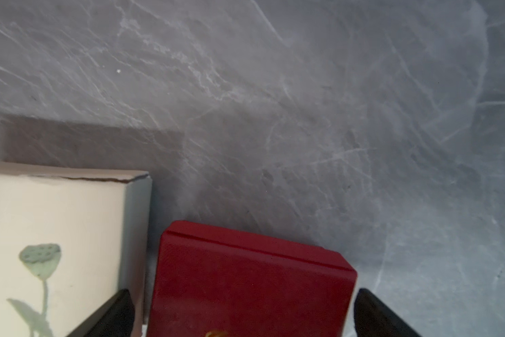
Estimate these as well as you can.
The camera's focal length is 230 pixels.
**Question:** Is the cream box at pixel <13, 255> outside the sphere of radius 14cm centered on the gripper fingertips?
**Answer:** No.

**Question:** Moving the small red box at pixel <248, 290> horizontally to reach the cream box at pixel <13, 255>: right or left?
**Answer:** Left.

